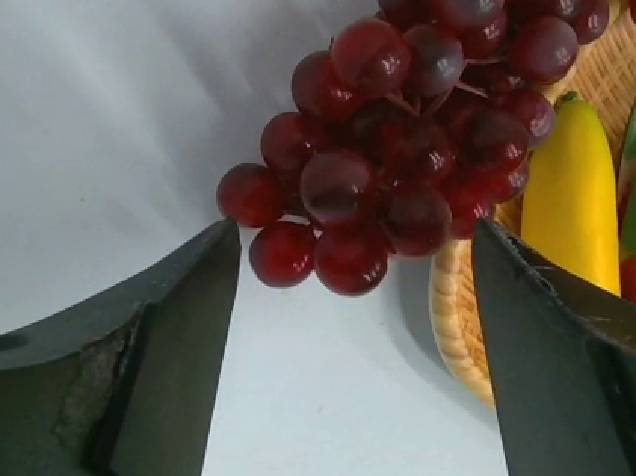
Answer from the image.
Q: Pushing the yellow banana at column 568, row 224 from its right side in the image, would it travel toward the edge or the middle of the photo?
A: the middle
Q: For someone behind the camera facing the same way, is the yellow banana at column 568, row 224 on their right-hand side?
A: yes
